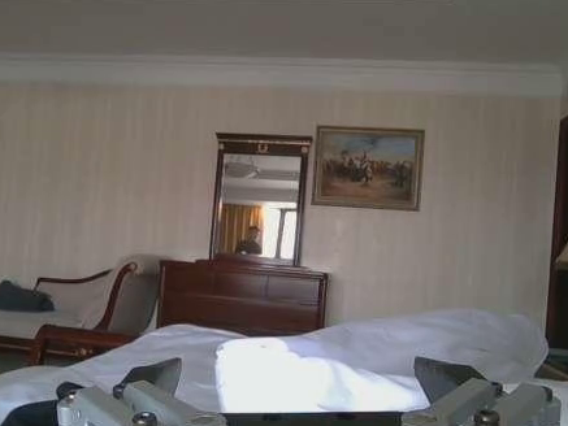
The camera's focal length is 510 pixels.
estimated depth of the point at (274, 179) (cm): 377
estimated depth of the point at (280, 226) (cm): 373
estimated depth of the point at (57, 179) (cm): 398
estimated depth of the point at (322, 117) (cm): 380
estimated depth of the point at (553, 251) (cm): 345
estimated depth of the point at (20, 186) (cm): 400
